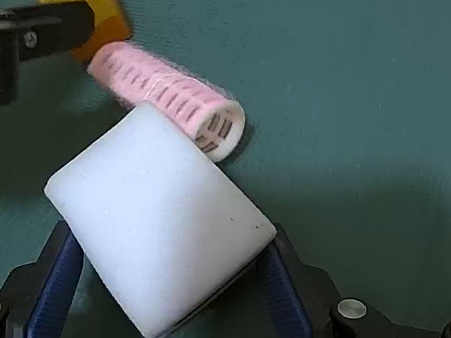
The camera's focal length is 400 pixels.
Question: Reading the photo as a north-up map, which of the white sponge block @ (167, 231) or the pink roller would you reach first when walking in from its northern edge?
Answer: The pink roller.

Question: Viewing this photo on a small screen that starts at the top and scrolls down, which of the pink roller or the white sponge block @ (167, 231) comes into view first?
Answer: The pink roller.

